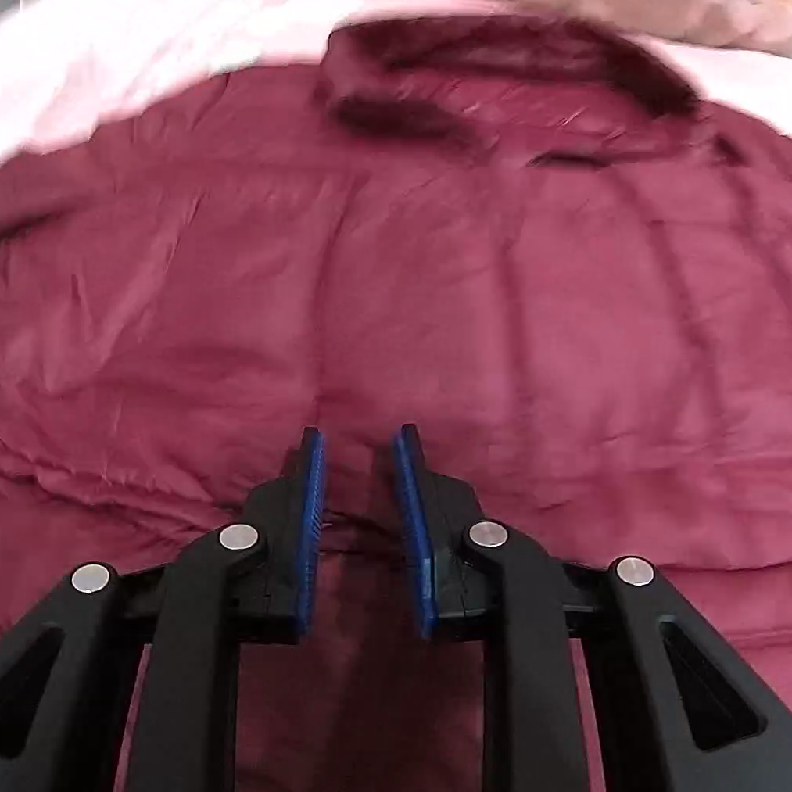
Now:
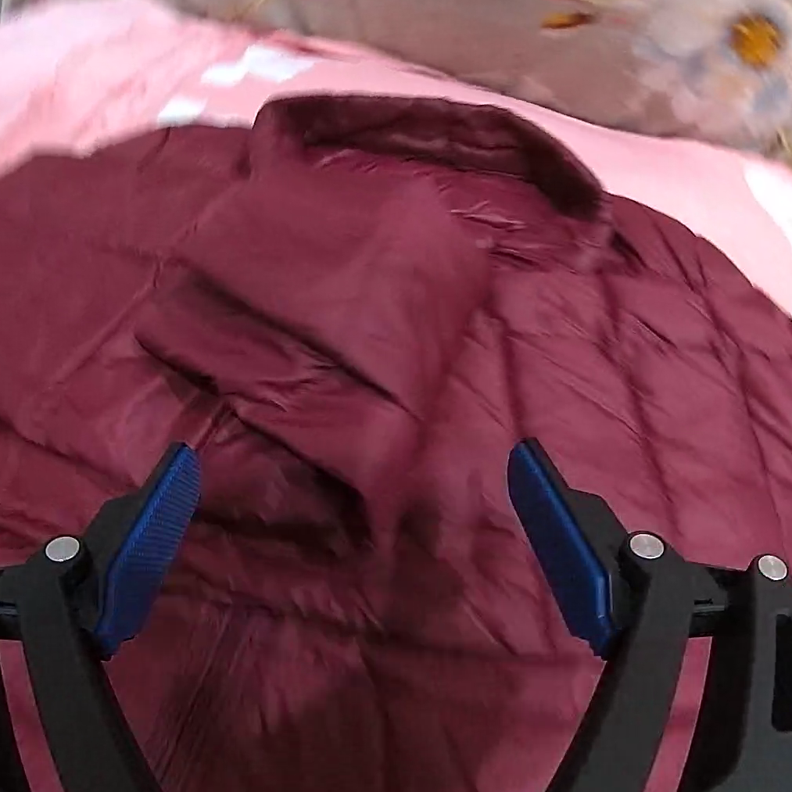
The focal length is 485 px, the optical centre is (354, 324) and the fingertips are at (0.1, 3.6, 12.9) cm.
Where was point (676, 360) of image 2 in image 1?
out of view
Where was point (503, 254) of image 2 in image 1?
[612, 161]
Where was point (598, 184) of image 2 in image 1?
[694, 85]
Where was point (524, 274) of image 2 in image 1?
[643, 178]
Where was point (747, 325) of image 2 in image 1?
out of view
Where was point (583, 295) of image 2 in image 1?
[709, 193]
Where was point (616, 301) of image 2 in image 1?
[740, 194]
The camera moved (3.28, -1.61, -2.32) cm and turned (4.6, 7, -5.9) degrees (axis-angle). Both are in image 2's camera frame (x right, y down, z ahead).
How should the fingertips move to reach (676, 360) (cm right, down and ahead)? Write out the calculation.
In image 1: out of view, so can't triangulate
Depth ~ 19.2 cm
Right of the camera ~ 15.3 cm
Down from the camera ~ 1.7 cm
Offset = (right, down, depth) - fingertips = (15.3, 1.7, 19.2) - (0.1, 3.6, 12.9) = (15.2, -1.9, 6.3) cm
Between the fingers? no
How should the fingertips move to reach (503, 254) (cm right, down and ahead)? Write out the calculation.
In image 1: (612, 161)
Lens distortion: too large to triangulate
Depth ~ 24.1 cm
Right of the camera ~ 7.8 cm
Down from the camera ~ -3.6 cm
Offset = (right, down, depth) - fingertips = (7.8, -3.6, 24.1) - (0.1, 3.6, 12.9) = (7.7, -7.2, 11.2) cm
Between the fingers? no
